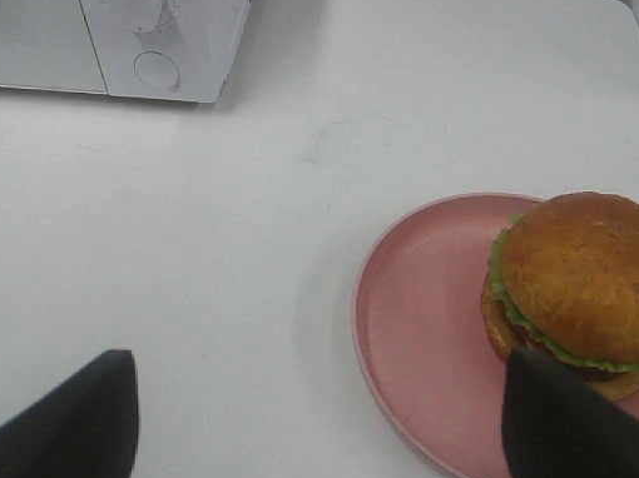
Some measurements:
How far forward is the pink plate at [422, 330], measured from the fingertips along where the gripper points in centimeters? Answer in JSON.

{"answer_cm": 23.9}

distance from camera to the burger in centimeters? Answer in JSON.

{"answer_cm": 30.7}

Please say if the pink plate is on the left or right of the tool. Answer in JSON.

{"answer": "right"}

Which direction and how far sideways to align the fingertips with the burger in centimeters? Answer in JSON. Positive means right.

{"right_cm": 13.5}

